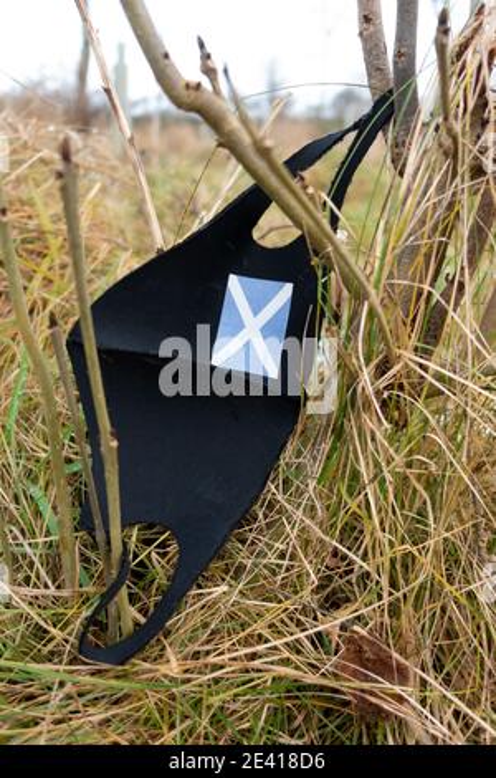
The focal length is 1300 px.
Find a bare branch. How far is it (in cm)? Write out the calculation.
Pixel: (95, 371)
Opposite edges: (65, 138), (129, 629)
Apparent size = √((129 − 65)² + (629 − 138)²) = 495 px
Physical size ≈ 20.5 cm
Distance from the camera = focal length × physical size / apparent size = 1300 × 20.5 / 495 = 53.8 cm
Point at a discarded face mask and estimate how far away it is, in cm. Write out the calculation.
Pixel: (197, 427)
Opposite edges: (98, 661), (386, 95)
Apparent size = √((386 − 98)² + (661 − 95)²) = 635 px
Physical size ≈ 33.9 cm
Distance from the camera = focal length × physical size / apparent size = 1300 × 33.9 / 635 = 69.4 cm
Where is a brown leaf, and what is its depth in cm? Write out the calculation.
Pixel: (372, 674)
Opposite edges: (351, 631), (391, 715)
Apparent size = √((391 − 351)² + (715 − 631)²) = 93 px
Physical size ≈ 4.5 cm
Distance from the camera = focal length × physical size / apparent size = 1300 × 4.5 / 93 = 62.9 cm
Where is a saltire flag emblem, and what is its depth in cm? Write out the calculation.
Pixel: (252, 325)
Opposite edges: (243, 371), (262, 278)
Apparent size = √((262 − 243)² + (371 − 278)²) = 95 px
Physical size ≈ 5.1 cm
Distance from the camera = focal length × physical size / apparent size = 1300 × 5.1 / 95 = 69.8 cm
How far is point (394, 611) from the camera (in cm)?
65.1
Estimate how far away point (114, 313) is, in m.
0.698
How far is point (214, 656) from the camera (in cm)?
64.4
